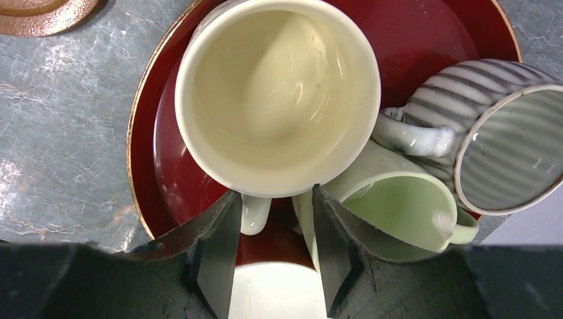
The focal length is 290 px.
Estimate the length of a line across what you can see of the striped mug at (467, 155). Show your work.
Actual size ≈ 9.4 cm
Edges: (467, 61), (467, 209)
Apparent size = 209 - 61 = 148 px
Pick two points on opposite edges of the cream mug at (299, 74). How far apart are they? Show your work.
Actual size ≈ 8.5 cm
Edges: (191, 153), (360, 31)
Apparent size = √((360 - 191)² + (153 - 31)²) = 208 px
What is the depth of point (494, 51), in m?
0.209
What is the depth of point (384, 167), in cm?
15.2
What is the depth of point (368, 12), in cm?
19.5
